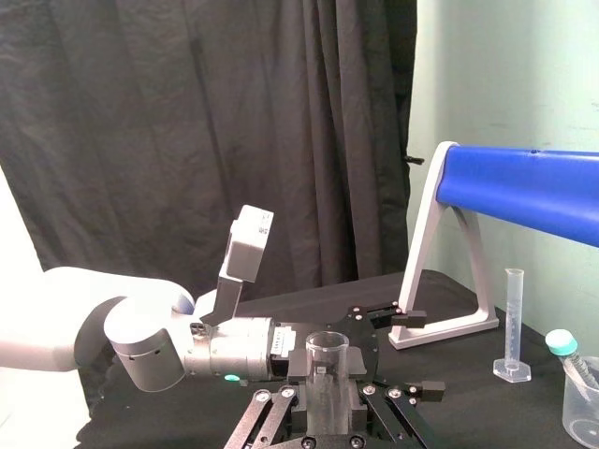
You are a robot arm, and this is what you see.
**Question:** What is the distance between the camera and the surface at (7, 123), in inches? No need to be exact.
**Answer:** 42in.

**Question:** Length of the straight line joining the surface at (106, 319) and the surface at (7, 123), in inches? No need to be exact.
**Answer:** Around 42in, point to point.

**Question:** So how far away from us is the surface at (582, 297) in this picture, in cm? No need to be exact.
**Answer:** About 75cm from the camera.

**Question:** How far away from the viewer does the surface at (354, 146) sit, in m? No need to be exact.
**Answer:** Approximately 0.83m.

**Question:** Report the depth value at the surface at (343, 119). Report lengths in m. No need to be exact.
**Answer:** 0.85m, roughly.

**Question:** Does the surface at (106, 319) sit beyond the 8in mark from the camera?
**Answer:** yes

